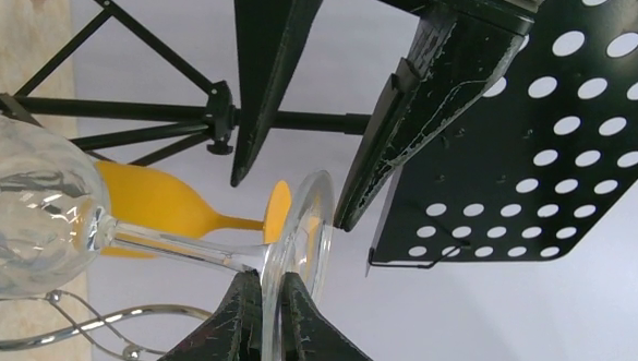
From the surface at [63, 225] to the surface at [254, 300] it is 3.4 inches.
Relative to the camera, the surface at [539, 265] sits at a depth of 30.6 inches.
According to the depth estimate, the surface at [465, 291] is 30.8 inches from the camera.
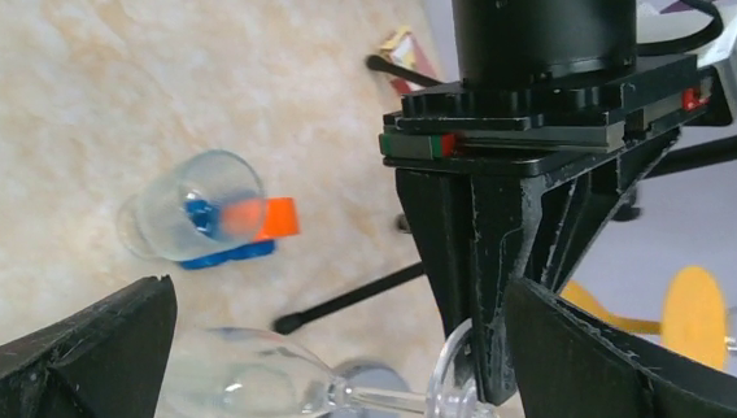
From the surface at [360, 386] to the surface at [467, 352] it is 15.5 inches.
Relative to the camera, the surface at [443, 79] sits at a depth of 31.2 inches.
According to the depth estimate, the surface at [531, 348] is 5.1 inches from the camera.
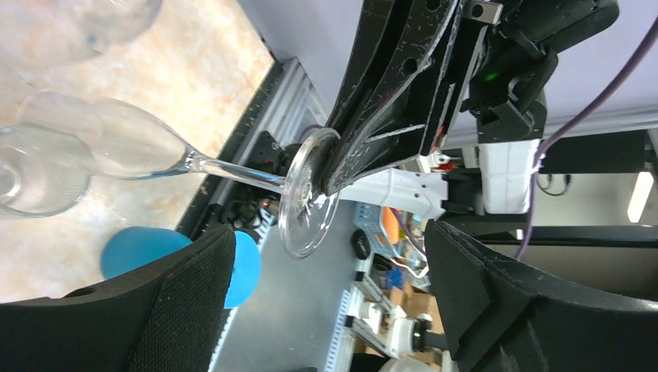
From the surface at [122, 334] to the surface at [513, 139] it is 13.2 inches.
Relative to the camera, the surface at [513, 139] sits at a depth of 12.5 inches.
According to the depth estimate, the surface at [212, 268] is 4.6 inches from the camera.
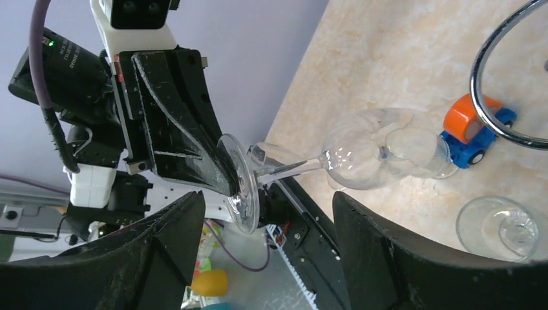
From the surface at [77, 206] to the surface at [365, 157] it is 18.7 inches.
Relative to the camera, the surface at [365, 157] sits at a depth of 8.1 inches.
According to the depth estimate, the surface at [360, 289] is 3.9 inches from the camera.
